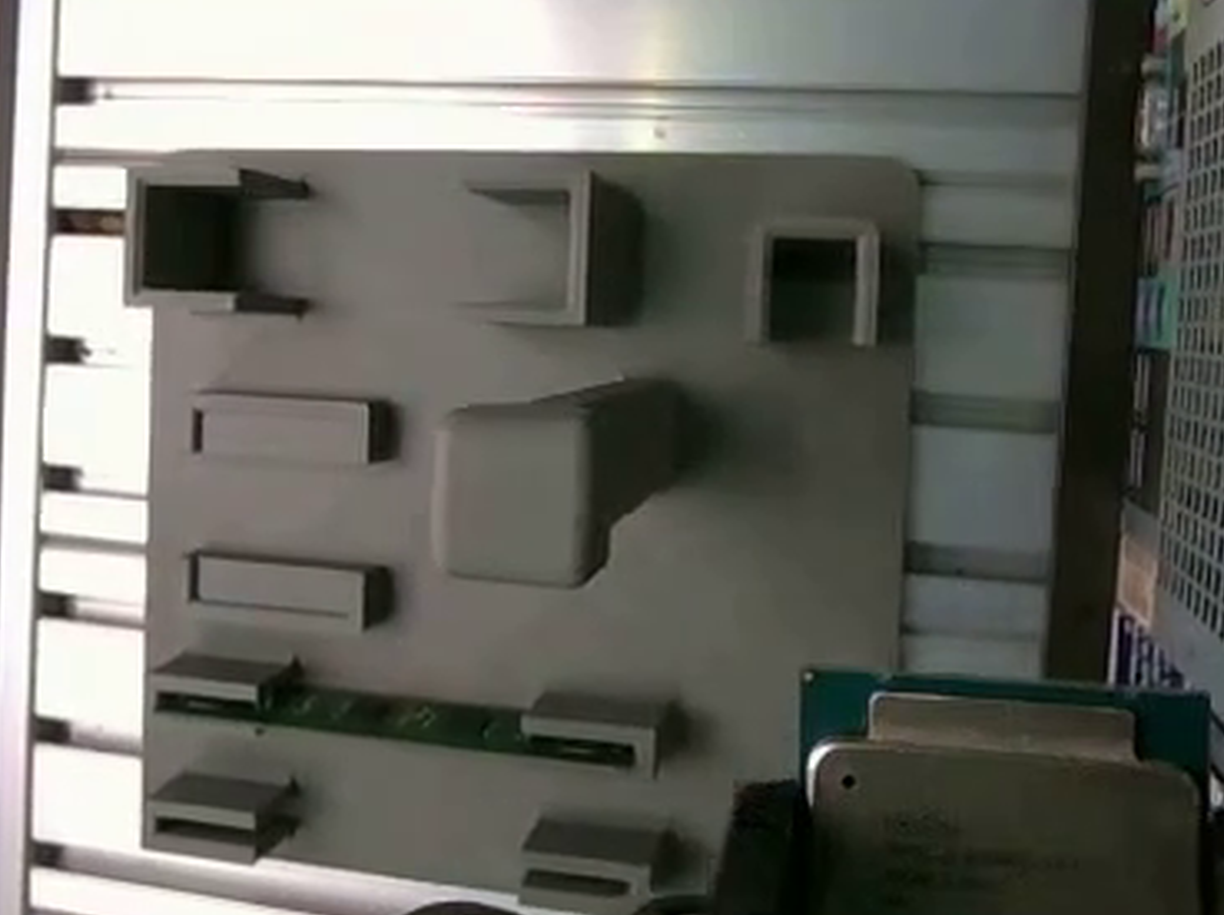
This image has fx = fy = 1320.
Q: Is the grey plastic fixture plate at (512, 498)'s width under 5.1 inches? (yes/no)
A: no
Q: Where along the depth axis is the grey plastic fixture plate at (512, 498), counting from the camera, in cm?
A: around 21.8 centimeters
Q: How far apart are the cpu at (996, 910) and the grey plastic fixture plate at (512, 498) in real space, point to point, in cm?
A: around 9.8 centimeters
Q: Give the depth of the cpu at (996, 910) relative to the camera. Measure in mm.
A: around 152 millimeters
